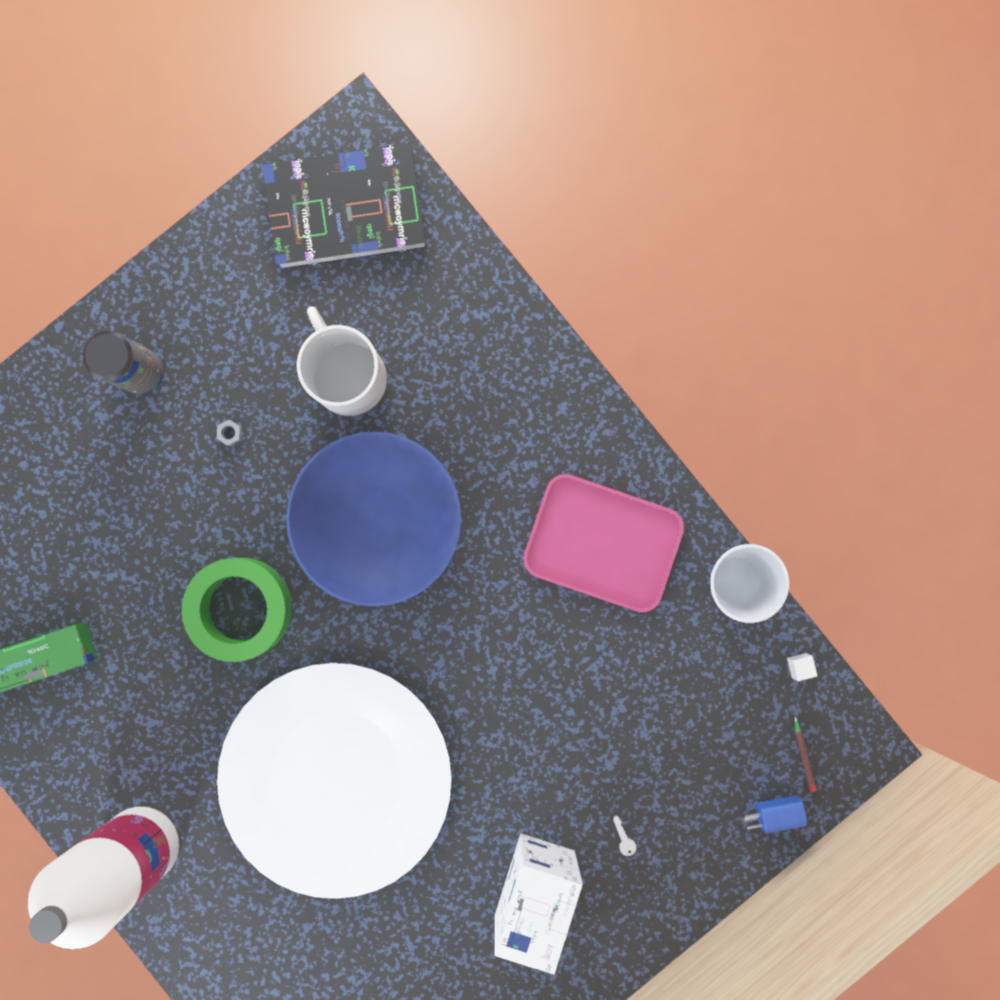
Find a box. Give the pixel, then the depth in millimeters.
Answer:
[537,904], 1328 millimeters

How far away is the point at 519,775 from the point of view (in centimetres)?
147.6

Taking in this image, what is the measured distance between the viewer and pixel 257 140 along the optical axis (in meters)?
2.128

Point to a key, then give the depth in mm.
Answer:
(625,841), 1470 mm

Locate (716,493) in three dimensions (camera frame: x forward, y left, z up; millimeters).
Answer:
(2111, -357, 11)

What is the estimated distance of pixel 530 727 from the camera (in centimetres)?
147.7

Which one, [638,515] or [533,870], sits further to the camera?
[638,515]

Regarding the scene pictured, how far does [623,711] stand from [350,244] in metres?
0.622

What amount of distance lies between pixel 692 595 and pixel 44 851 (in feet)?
4.045

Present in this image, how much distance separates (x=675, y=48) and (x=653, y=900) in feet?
4.550

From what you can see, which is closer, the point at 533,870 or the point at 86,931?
the point at 86,931

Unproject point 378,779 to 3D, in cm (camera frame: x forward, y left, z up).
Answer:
(147.1, 14.0, -32.1)

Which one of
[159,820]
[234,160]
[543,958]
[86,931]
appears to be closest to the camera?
[86,931]

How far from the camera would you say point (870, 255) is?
83.60 inches

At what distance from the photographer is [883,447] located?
211.4 cm

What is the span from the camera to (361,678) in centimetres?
146.2

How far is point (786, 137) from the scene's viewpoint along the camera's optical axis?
2.129m

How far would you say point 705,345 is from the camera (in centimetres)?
211.8

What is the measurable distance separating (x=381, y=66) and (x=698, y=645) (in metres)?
1.183
